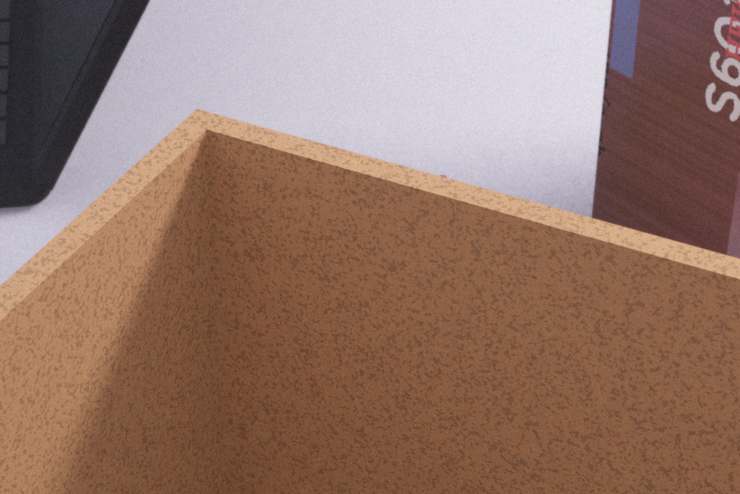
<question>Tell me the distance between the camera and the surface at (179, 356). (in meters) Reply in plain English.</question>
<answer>Roughly 0.381 m from the viewpoint.</answer>
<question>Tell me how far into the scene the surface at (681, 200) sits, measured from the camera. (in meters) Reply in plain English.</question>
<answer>The camera is 0.541 m from the surface at (681, 200).</answer>
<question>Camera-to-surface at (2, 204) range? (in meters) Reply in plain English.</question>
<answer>Roughly 0.637 m from the viewpoint.</answer>
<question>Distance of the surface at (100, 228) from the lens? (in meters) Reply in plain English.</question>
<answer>That's 0.336 m.</answer>
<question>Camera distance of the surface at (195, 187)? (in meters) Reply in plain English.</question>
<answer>I'd say 0.366 m.</answer>
